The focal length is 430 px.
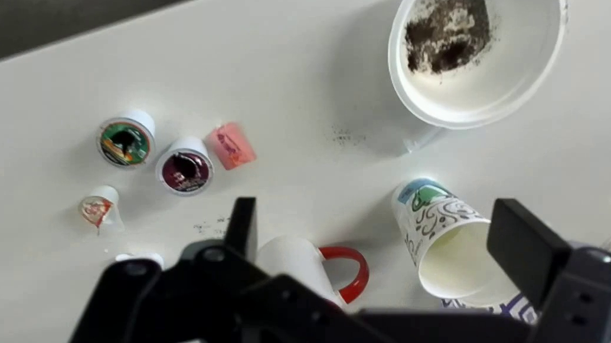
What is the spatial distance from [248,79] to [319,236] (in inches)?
7.68

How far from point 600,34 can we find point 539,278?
1.339ft

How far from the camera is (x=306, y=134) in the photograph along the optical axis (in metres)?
0.433

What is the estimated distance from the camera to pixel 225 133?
1.336ft

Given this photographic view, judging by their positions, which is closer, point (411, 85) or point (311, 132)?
point (411, 85)

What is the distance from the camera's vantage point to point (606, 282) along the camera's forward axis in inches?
4.01

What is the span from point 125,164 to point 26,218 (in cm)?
15.0

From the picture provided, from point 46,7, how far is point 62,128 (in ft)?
2.916

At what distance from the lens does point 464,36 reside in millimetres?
408

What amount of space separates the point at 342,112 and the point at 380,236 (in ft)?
0.529

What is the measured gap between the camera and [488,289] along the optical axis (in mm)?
428

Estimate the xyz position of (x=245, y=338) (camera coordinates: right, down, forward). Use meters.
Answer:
(-0.014, 0.038, 0.097)

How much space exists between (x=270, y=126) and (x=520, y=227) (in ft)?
1.008

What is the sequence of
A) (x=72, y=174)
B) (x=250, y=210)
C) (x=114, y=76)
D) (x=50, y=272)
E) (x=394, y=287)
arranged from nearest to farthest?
1. (x=250, y=210)
2. (x=114, y=76)
3. (x=72, y=174)
4. (x=50, y=272)
5. (x=394, y=287)

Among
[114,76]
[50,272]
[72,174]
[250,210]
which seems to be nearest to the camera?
[250,210]

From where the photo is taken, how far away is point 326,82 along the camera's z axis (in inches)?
16.29

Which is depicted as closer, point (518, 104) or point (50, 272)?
point (518, 104)

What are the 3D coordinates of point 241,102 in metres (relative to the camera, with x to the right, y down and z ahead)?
(-0.061, -0.066, 0.409)

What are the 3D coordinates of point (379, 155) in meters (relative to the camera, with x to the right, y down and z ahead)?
(0.077, -0.017, 0.456)

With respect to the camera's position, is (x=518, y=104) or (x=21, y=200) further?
(x=21, y=200)

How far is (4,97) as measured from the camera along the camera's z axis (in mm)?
376

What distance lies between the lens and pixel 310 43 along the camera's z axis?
0.396m

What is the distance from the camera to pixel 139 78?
1.265ft
